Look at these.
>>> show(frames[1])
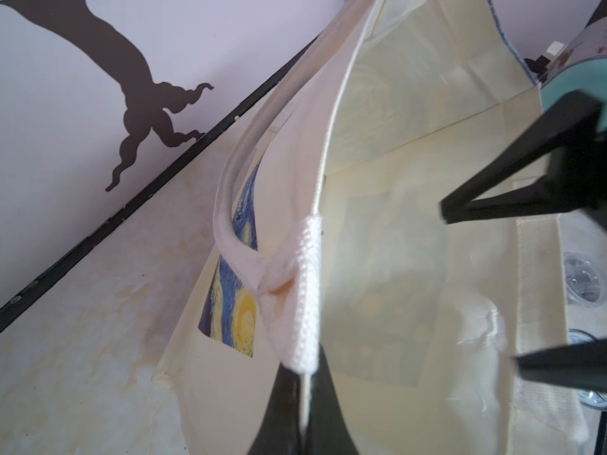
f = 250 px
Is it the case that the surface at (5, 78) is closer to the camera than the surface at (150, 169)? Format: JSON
{"answer": true}
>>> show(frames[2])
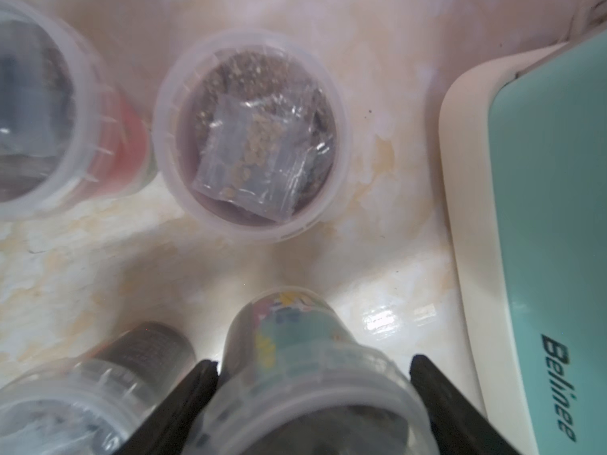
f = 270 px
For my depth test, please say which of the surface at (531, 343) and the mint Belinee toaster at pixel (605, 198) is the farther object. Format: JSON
{"answer": "surface at (531, 343)"}
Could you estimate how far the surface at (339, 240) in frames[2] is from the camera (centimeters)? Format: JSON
{"answer_cm": 16.7}
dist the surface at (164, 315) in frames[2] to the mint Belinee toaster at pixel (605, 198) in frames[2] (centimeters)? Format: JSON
{"answer_cm": 20.6}
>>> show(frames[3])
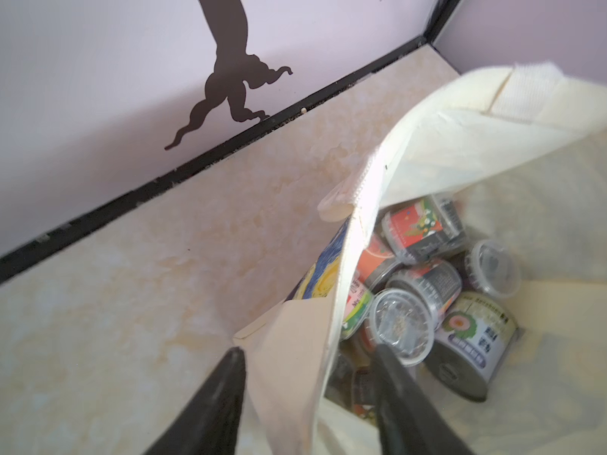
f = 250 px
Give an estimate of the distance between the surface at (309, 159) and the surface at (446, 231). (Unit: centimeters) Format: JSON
{"answer_cm": 25.1}
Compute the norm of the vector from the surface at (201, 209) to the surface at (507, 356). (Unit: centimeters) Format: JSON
{"answer_cm": 43.3}
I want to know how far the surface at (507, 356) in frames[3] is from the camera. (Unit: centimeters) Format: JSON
{"answer_cm": 29.1}
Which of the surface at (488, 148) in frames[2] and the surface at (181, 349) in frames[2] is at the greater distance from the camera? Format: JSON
{"answer": "surface at (181, 349) in frames[2]"}
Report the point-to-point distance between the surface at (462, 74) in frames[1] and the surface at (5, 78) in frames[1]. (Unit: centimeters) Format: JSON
{"answer_cm": 45.9}
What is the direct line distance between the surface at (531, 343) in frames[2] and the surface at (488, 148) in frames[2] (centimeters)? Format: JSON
{"answer_cm": 8.9}
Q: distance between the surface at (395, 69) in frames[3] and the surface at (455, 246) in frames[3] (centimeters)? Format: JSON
{"answer_cm": 44.1}
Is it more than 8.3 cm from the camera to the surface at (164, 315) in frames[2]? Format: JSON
{"answer": true}
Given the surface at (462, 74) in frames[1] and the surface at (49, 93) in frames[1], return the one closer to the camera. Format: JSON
{"answer": "surface at (462, 74) in frames[1]"}
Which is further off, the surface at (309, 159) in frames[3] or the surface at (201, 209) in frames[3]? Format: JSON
{"answer": "surface at (309, 159) in frames[3]"}
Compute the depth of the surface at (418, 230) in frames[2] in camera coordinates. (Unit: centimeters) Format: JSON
{"answer_cm": 16.9}
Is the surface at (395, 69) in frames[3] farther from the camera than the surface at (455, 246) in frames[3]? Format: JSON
{"answer": true}
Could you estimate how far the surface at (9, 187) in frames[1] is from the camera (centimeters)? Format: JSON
{"answer_cm": 30.7}
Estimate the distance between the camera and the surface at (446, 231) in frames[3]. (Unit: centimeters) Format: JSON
{"answer_cm": 30.0}
